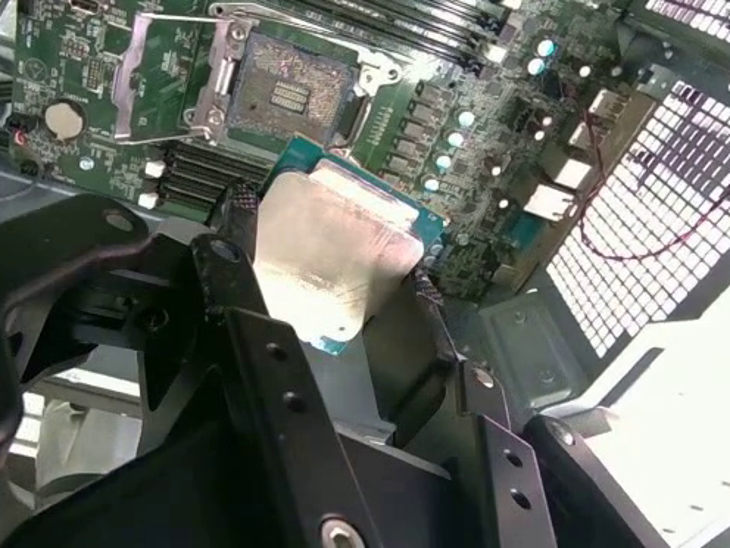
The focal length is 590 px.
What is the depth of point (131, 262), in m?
0.101
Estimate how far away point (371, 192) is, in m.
0.143
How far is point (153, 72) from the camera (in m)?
0.305
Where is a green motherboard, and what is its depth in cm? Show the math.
Pixel: (431, 59)
Opposite edges: (13, 119), (577, 119)
Size in the image = 577 - 13 = 564 px
Physical size: about 30.2 cm
Distance from the camera = focal length * physical size / size in the image = 590 * 30.2 / 564 = 31.6 cm
